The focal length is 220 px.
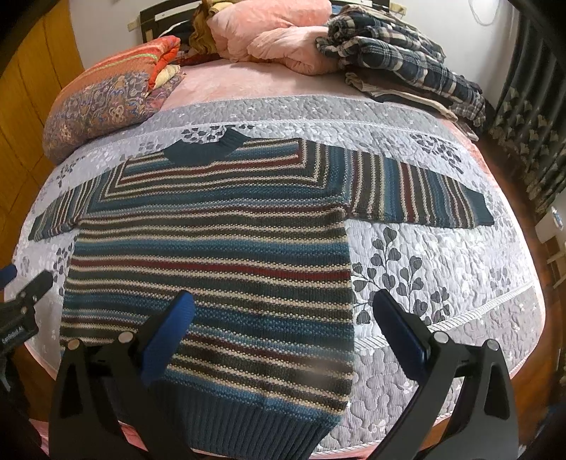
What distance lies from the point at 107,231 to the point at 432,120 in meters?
0.944

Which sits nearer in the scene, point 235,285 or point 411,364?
point 411,364

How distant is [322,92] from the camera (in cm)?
58.0

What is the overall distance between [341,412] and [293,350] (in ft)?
0.322

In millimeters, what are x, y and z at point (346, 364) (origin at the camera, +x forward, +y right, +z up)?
(211, 73, -153)

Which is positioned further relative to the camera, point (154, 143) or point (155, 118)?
point (155, 118)

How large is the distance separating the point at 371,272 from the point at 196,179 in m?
0.337

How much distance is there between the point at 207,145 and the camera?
0.417 metres

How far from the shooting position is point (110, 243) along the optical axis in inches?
11.73

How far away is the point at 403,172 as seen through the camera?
37.0 cm

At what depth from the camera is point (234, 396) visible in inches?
7.80

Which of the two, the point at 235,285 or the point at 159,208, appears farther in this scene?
the point at 159,208

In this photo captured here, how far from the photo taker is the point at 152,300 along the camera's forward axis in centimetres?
25.6

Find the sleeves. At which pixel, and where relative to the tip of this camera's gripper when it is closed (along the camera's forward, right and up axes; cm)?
[417, 193], offset (21.9, 25.0, 11.1)

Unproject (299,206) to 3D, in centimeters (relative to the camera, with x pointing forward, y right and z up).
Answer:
(32.7, 2.3, 3.9)

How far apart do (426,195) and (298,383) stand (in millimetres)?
379

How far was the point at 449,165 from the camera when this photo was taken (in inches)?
16.37

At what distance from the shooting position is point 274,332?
0.792 feet
